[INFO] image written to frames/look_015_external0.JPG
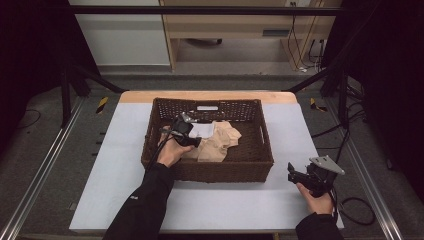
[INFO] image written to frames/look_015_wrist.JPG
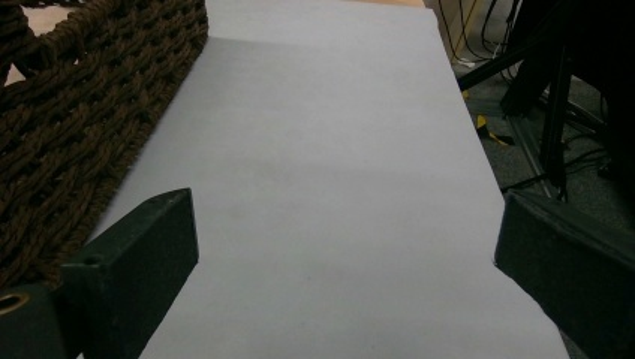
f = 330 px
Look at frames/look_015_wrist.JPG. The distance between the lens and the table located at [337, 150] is 210 mm.
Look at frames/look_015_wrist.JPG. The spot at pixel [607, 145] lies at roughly 994 mm from the camera.
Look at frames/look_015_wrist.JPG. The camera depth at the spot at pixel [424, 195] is 188 mm.
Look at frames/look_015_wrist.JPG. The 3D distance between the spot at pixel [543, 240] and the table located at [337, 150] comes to 148 mm.
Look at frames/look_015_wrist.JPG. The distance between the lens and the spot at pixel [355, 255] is 161 mm.
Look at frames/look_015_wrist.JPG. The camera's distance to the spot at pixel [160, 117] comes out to 221 mm.
